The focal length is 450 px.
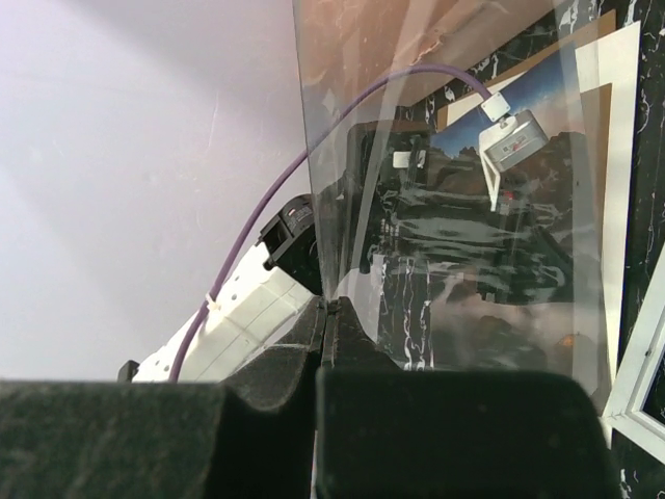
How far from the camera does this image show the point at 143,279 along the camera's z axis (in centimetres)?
74.0

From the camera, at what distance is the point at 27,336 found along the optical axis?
69.3cm

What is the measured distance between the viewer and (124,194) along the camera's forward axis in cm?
72.2

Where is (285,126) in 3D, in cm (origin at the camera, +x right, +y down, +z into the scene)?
(-8.2, -21.7, 80.0)

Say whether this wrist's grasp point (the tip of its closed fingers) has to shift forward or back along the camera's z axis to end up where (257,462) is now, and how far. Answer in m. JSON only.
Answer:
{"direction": "back", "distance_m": 0.101}

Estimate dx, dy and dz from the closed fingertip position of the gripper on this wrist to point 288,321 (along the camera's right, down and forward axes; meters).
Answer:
(-0.037, 0.044, 0.244)

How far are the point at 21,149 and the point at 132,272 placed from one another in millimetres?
236

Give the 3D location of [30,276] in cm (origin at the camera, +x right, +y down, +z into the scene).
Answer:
(-45.2, 4.0, 68.9)

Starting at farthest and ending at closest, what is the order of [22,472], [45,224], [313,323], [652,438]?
1. [45,224]
2. [652,438]
3. [313,323]
4. [22,472]

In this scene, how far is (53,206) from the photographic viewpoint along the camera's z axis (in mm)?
692

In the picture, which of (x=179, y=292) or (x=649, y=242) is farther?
(x=179, y=292)

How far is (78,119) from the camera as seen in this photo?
2.279 ft

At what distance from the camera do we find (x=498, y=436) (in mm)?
30

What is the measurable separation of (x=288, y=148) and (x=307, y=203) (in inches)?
17.13

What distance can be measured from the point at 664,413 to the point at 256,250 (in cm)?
37.9

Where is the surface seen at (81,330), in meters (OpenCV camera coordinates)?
(-0.391, 0.126, 0.715)

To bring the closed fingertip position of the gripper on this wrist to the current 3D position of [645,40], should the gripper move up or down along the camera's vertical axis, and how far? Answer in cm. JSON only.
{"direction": "up", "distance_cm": 21.4}

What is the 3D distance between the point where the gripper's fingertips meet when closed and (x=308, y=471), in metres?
0.086

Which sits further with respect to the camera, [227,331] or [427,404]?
[227,331]

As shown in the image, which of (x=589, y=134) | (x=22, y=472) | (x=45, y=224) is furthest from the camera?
(x=45, y=224)

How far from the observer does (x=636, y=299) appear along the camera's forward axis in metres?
0.398

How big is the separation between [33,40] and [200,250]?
383 millimetres

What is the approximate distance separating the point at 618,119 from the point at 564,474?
19.35 inches

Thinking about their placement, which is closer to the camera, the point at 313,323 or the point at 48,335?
the point at 313,323

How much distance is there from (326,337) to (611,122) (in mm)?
448

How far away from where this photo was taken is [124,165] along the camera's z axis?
2.362 feet

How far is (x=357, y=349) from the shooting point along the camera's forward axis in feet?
0.315
